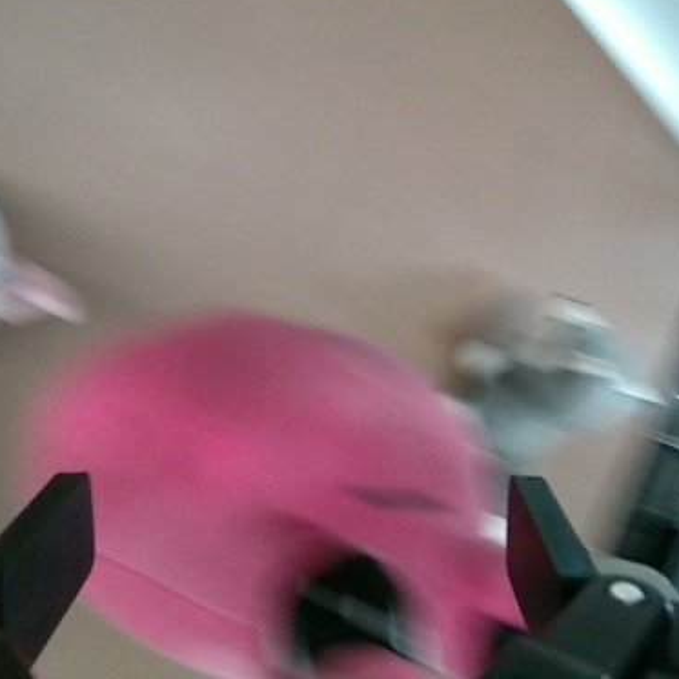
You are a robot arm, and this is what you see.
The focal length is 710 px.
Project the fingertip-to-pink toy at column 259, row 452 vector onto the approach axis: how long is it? 62 mm
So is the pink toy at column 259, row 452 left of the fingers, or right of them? left
